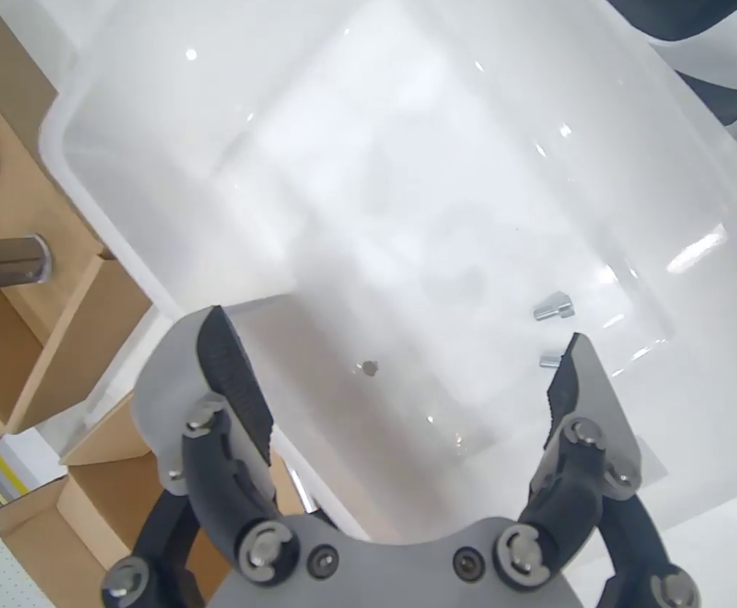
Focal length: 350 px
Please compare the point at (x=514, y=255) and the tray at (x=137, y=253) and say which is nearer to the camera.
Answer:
The tray at (x=137, y=253)
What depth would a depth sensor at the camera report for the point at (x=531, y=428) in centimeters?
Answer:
Approx. 22.3 cm
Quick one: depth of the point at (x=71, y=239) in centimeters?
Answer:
Approx. 28.5 cm
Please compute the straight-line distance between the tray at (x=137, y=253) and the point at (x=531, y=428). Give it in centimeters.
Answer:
Approx. 24.6 cm
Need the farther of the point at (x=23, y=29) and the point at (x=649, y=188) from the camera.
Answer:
The point at (x=23, y=29)
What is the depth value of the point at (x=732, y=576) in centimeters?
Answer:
Approx. 20.4 cm
